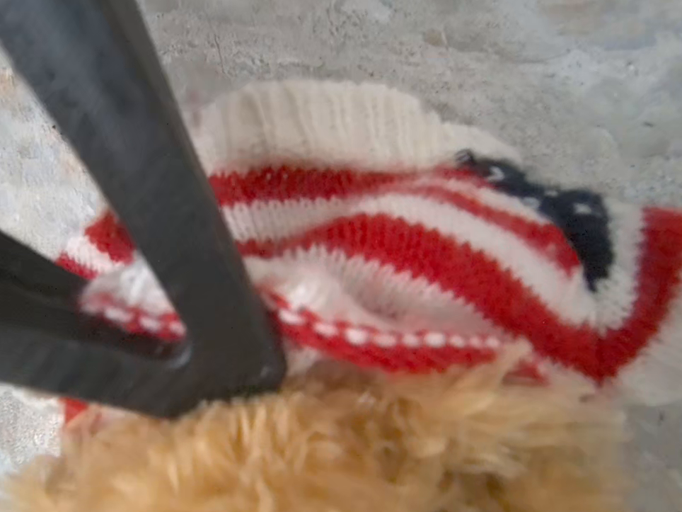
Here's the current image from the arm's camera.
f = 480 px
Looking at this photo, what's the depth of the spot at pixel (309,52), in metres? 0.190 m
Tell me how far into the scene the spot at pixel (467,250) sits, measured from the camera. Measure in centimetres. 9.7 cm
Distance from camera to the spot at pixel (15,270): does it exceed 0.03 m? Yes
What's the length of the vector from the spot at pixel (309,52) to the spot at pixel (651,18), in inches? 4.4 in
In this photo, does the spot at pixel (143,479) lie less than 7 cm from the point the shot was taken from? Yes
